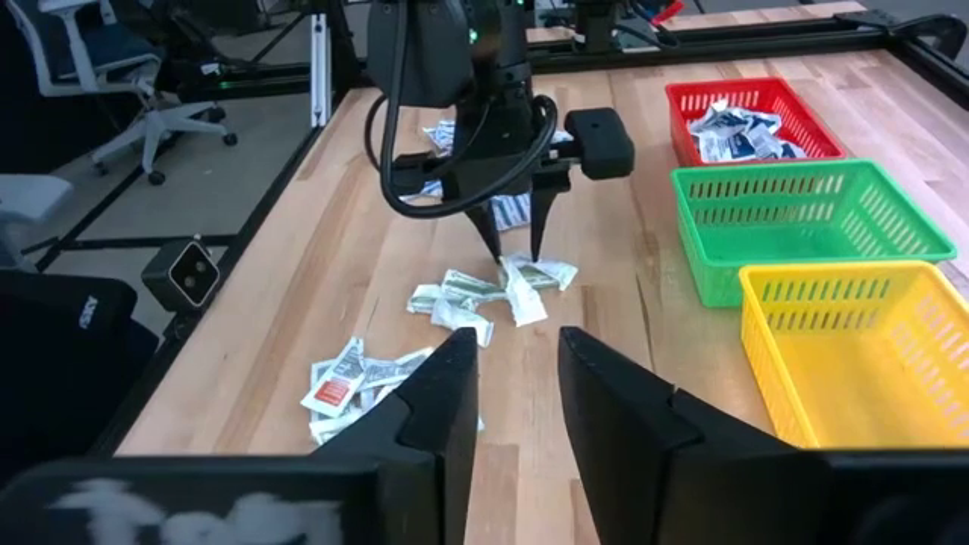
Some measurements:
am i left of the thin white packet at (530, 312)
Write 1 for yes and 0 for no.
1
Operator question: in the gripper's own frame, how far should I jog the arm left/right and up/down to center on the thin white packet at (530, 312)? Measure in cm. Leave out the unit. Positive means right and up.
[2.6, -10.8]
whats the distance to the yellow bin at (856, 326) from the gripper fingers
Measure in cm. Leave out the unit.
32.0
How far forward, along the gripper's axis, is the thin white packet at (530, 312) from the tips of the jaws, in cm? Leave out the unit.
24.7
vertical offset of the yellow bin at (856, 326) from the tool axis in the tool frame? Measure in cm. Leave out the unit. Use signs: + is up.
-9.3
